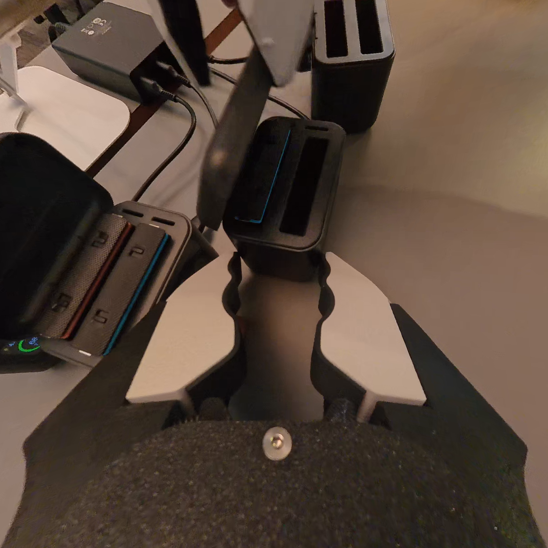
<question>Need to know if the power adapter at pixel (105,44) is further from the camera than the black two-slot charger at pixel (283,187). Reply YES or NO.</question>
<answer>YES</answer>
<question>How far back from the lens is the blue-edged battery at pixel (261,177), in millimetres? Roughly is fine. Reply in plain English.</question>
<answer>From where the picture was taken, the blue-edged battery at pixel (261,177) is about 112 millimeters away.</answer>
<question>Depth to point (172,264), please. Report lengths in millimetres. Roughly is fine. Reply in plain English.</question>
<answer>The depth of point (172,264) is 112 millimeters.</answer>
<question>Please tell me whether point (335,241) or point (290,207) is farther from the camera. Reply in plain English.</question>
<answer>Between point (335,241) and point (290,207), the one lying at greater depth is point (335,241).</answer>
